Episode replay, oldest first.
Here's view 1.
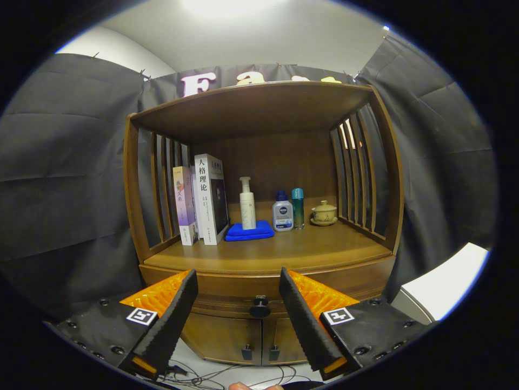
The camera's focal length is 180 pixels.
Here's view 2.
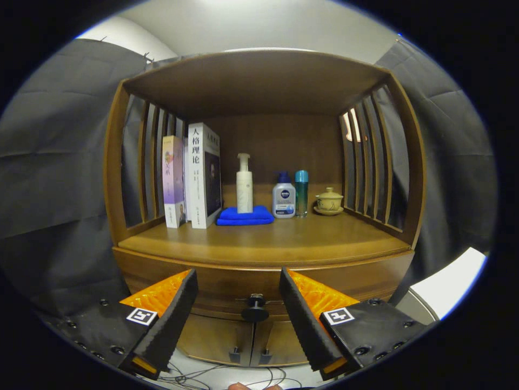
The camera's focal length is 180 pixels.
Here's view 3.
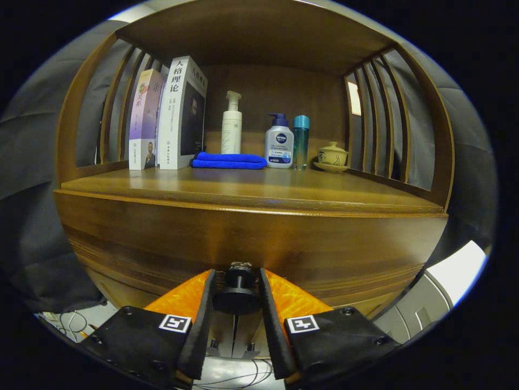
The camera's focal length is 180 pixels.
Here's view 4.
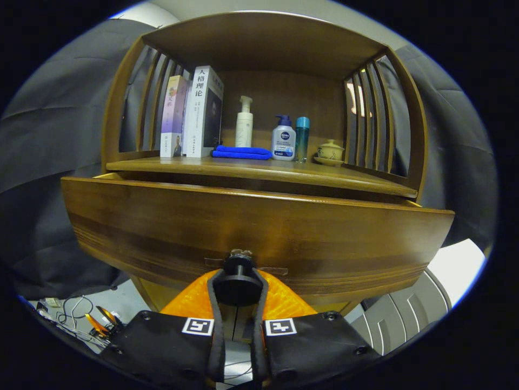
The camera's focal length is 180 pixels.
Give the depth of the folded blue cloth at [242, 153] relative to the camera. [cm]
37.5

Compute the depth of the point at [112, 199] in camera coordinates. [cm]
12.9

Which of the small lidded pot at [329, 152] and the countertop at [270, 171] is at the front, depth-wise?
countertop

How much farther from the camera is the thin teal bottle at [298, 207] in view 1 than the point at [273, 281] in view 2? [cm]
31.0

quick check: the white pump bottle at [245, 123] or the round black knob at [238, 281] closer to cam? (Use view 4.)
round black knob

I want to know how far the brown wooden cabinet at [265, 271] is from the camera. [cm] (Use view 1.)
28.0

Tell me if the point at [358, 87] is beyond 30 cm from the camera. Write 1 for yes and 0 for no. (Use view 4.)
1

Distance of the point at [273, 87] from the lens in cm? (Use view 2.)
34.2

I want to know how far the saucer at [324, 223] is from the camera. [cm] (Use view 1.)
50.9

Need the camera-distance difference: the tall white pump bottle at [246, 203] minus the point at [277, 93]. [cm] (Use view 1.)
21.6

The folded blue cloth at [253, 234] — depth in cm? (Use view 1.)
46.0

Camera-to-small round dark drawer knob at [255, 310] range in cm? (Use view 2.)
18.0

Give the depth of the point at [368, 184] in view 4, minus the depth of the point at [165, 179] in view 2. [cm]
-14.9

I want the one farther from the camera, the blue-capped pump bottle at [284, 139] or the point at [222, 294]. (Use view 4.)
blue-capped pump bottle at [284, 139]

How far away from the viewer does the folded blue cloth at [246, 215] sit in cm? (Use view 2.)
40.0

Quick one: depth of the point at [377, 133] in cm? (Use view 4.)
32.3

